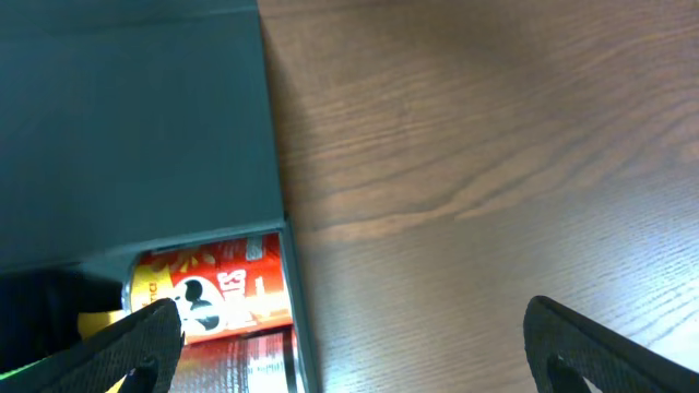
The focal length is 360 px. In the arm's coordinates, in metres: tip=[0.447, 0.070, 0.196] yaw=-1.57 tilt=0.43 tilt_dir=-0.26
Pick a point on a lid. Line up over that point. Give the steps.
Lid: pixel (139, 170)
Where the gripper would land: (319, 232)
Gap right in the picture: about -0.115 m
Gap up in the picture: about 0.047 m
Picture right, in the arm's axes = (cos(yaw), sin(yaw)) = (cos(-1.57), sin(-1.57)) = (0.001, -1.000)
Picture up, in the arm's axes = (-sin(yaw), cos(yaw)) = (1.000, 0.001)
Move = gap right * picture right + gap up * picture up = -0.115 * (0.001, -1.000) + 0.047 * (1.000, 0.001) = (0.047, 0.115) m
Goal = tip + move = (0.447, 0.070) + (0.047, 0.115) = (0.494, 0.185) m
Length of the move = sqrt(0.047^2 + 0.115^2) = 0.124 m
Lined up already (within 0.02 m)? 0.124 >= 0.02, so no
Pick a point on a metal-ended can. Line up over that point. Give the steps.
Metal-ended can: pixel (220, 277)
Where the gripper would land: (319, 232)
Gap right in the picture: about -0.065 m
Gap up in the picture: about -0.020 m
Picture right, in the arm's axes = (cos(yaw), sin(yaw)) = (cos(-1.57), sin(-1.57)) = (0.001, -1.000)
Picture up, in the arm's axes = (-sin(yaw), cos(yaw)) = (1.000, 0.001)
Move = gap right * picture right + gap up * picture up = -0.065 * (0.001, -1.000) + (-0.020) * (1.000, 0.001) = (-0.020, 0.065) m
Goal = tip + move = (0.447, 0.070) + (-0.020, 0.065) = (0.427, 0.135) m
Length of the move = sqrt((-0.020)^2 + 0.065^2) = 0.068 m
Lined up already (within 0.02 m)? 0.068 >= 0.02, so no
